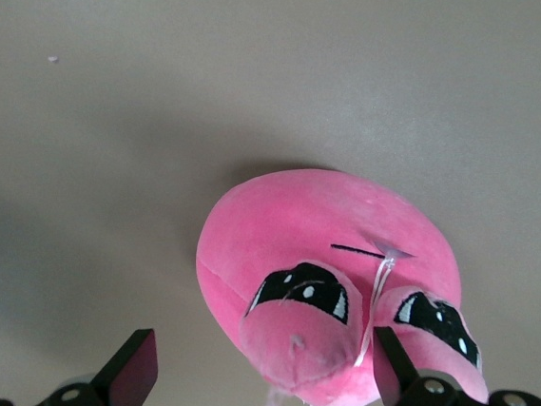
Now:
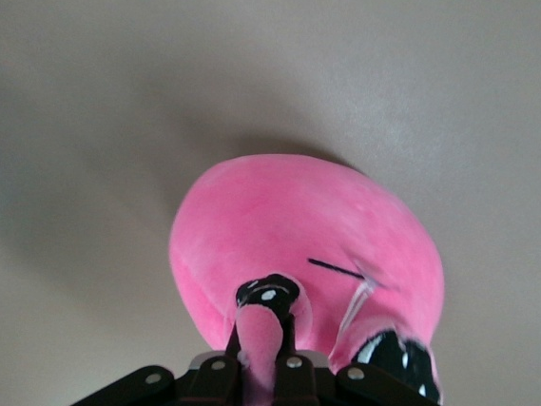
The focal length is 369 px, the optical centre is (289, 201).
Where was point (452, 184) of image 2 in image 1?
[437, 166]
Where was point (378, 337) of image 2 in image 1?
moved
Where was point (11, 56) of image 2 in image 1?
[16, 155]
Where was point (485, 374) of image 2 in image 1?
[530, 344]
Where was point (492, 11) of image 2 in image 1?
[424, 2]
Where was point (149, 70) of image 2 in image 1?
[136, 136]
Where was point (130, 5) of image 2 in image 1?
[107, 84]
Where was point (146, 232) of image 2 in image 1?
[166, 284]
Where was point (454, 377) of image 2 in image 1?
[500, 355]
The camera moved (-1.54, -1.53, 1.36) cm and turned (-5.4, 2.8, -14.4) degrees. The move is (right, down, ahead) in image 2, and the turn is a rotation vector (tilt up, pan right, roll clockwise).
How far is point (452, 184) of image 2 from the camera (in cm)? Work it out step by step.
In image 1: (437, 166)
Lens distortion: small
Corrected for the turn = (437, 166) rotated by (5.4, -2.8, 14.4) degrees = (426, 167)
Disparity in x = 426 - 452 = -26 px
Pixels from centre = 426 - 289 = 137 px
Depth = (focal length · move right - pixels from centre · move ahead) / disparity = (369 · (-1.54) - 137 · 1.36) / (-26) = (-568.26 - 186.32) / (-26) = -754.58 / (-26) = 29.0 cm
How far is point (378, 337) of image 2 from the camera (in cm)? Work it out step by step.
In image 1: it moved, so can't triangulate
Depth by eye ≈ 14.0 cm
